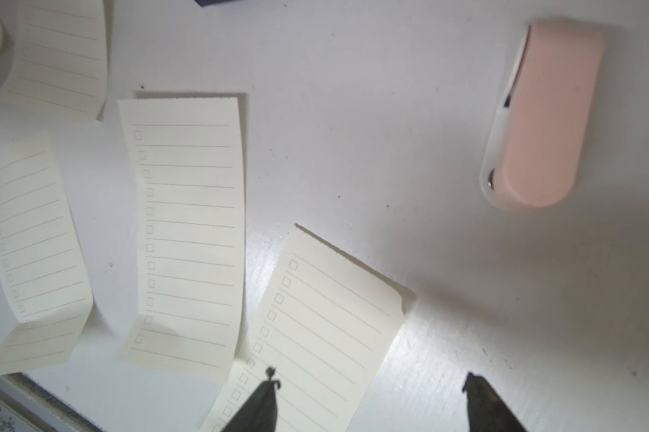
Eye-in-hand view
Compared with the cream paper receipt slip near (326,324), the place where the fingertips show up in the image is lower.
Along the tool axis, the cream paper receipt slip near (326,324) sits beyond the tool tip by 6.3 cm.
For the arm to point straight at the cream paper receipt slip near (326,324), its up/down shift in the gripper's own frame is 3.3 cm down.
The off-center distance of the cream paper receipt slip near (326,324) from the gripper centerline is 2.2 cm left.
